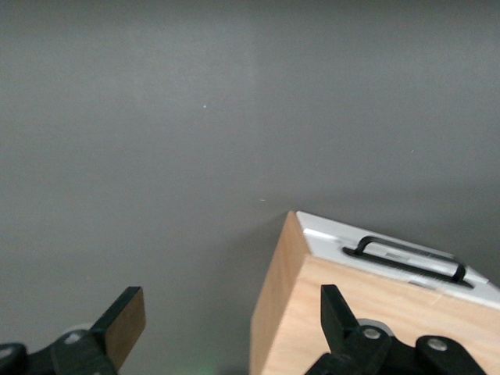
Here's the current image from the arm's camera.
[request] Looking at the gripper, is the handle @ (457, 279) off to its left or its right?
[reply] right
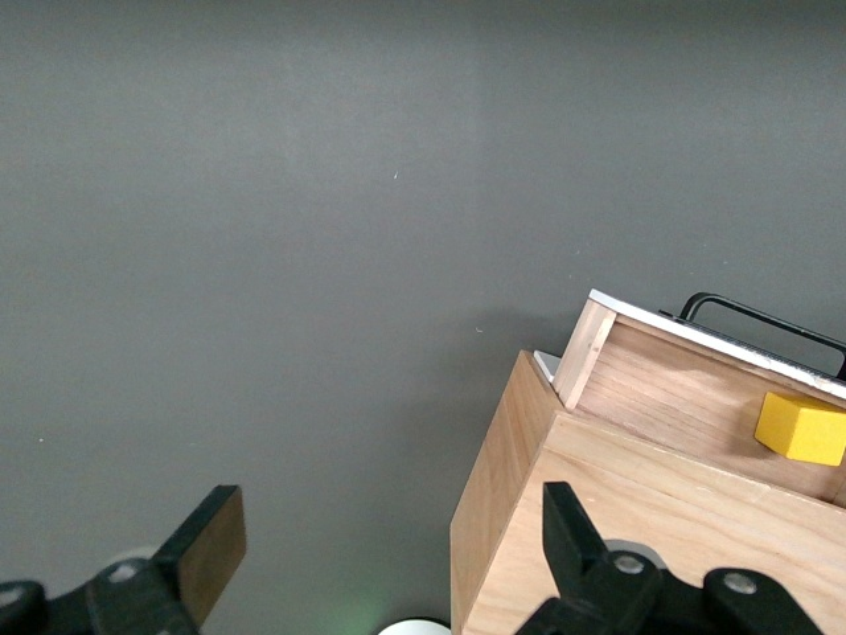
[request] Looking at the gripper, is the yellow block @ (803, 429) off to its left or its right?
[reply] right
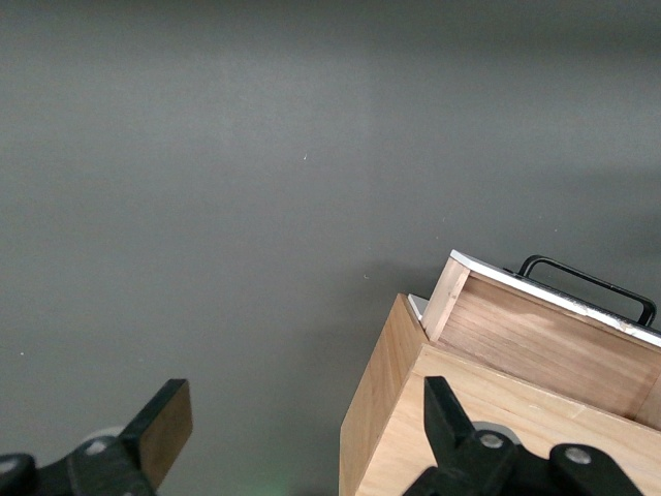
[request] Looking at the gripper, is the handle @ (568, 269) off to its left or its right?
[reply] right
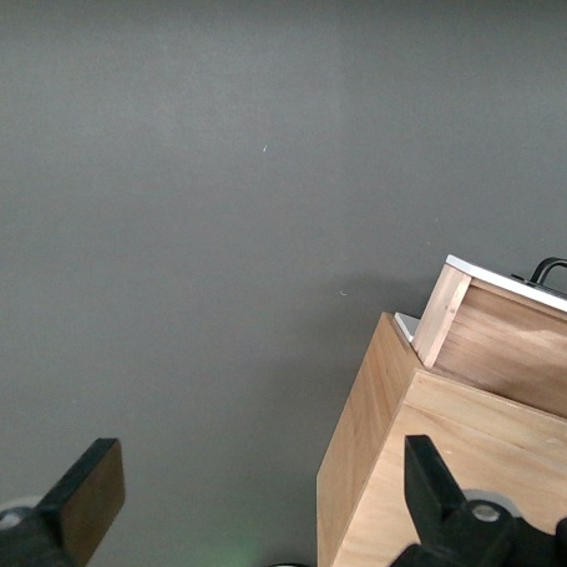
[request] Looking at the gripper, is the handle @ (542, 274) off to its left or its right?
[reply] right
